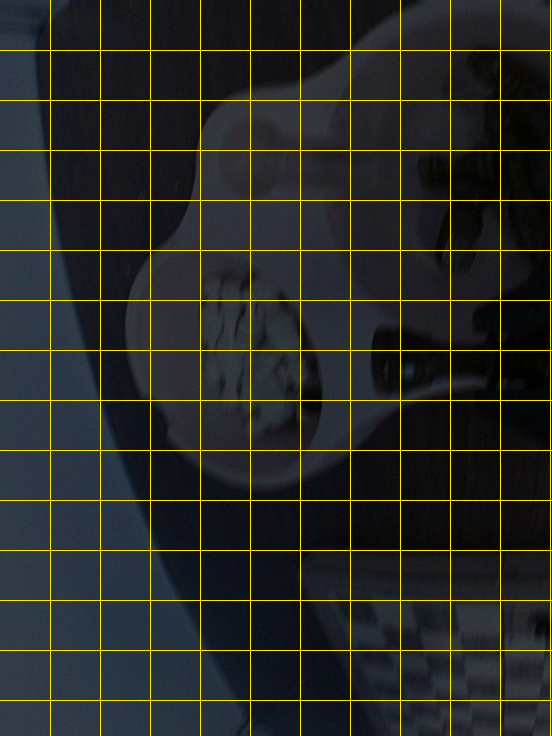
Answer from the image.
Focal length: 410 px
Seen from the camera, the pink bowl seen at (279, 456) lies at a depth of 21.7 centimeters.
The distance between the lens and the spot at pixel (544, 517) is 18.0 centimeters.
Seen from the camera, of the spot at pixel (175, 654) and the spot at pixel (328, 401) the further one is the spot at pixel (175, 654).
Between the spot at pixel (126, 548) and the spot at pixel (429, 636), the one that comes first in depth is the spot at pixel (429, 636).
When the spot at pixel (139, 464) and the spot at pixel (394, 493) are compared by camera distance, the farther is the spot at pixel (139, 464).
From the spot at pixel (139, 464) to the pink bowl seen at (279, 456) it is 22.2 centimeters.
